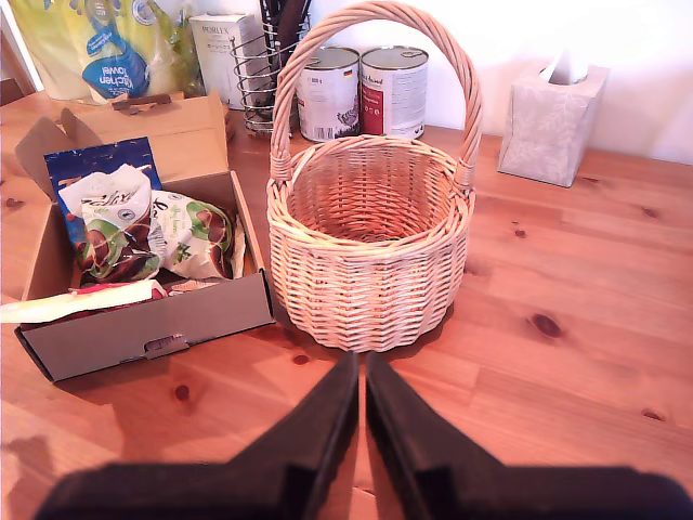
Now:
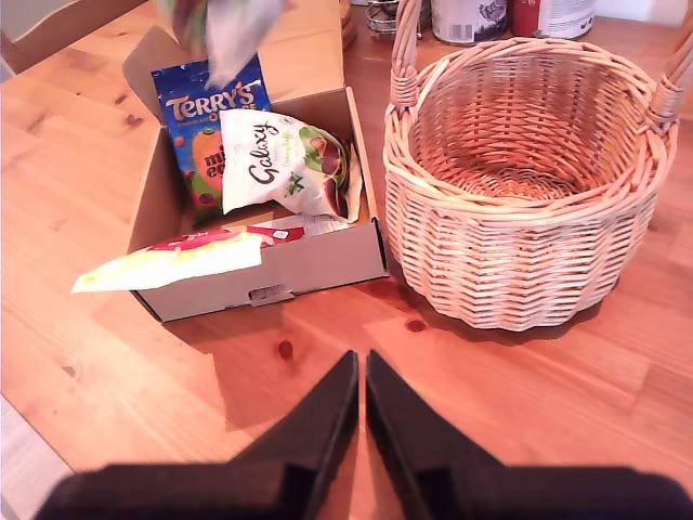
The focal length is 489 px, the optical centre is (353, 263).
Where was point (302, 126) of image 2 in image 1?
[190, 201]
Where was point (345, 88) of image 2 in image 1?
[230, 171]
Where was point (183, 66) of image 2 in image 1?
[75, 151]
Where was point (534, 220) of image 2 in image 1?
[382, 254]
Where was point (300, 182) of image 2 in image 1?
[187, 250]
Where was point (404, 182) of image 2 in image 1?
[285, 233]
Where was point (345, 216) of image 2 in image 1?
[231, 277]
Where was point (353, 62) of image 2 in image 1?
[233, 154]
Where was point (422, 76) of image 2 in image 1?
[295, 160]
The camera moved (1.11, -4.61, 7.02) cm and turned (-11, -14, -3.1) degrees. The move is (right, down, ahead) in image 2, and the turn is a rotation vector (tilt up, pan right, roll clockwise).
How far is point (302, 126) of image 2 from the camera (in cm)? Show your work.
Match in image 1: (190, 201)
Lens distortion: small
Corrected for the turn = (190, 201) rotated by (11, 14, 3.1) degrees = (317, 102)
Parallax in y = 102 - 126 = -24 px
Pixels from centre = 102 - 263 = -161 px
Depth = (focal length * move down - pixels from centre * move ahead) / parallax = (489 * (-4.61) - (-161) * 7.02) / (-24) = (-2254.29 - (-1130.22)) / (-24) = -1124.07 / (-24) = 46.8 cm
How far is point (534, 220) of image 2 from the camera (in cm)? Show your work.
Match in image 1: (382, 254)
Lens distortion: small
Corrected for the turn = (382, 254) rotated by (11, 14, 3.1) degrees = (512, 161)
Parallax in y = 161 - 220 = -59 px
Pixels from centre = 161 - 263 = -102 px
Depth = (focal length * move down - pixels from centre * move ahead) / parallax = (489 * (-4.61) - (-102) * 7.02) / (-59) = (-2254.29 - (-716.04)) / (-59) = -1538.25 / (-59) = 26.1 cm
